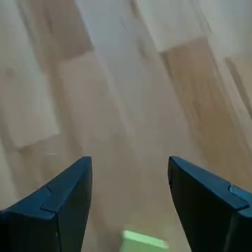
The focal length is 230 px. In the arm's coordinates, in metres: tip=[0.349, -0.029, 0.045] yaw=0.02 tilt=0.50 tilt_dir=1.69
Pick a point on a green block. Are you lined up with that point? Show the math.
Green block: pixel (144, 240)
Where the gripper would land: (130, 163)
Error right in the image ≈ 0.008 m
Error up in the image ≈ -0.050 m
Image right, in the arm's axes = (cos(yaw), sin(yaw)) = (cos(0.02), sin(0.02)) = (1.000, 0.020)
Image up, in the arm's axes = (-sin(yaw), cos(yaw)) = (-0.020, 1.000)
Move = error right × image right + error up × image up = 0.008 × (1.000, 0.020) + (-0.050) × (-0.020, 1.000) = (0.009, -0.050) m
New position = tip + move = (0.349, -0.029) + (0.009, -0.050) = (0.358, -0.079) m
Distance to move = √(0.009² + (-0.050)²) = 0.051 m
Lined up (within 0.02 m)? 0.051 ≥ 0.02, so no
